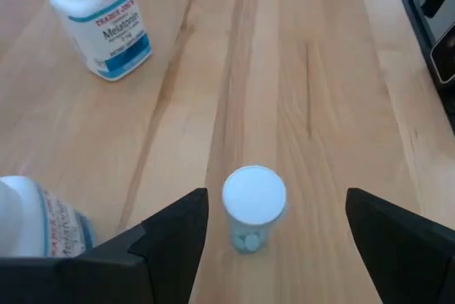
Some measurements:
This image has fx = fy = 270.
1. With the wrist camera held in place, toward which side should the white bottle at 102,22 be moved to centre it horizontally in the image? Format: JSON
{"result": "right"}
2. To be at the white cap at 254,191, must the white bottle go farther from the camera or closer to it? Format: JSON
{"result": "closer"}
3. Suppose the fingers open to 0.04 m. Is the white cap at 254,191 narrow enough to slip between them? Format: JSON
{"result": true}
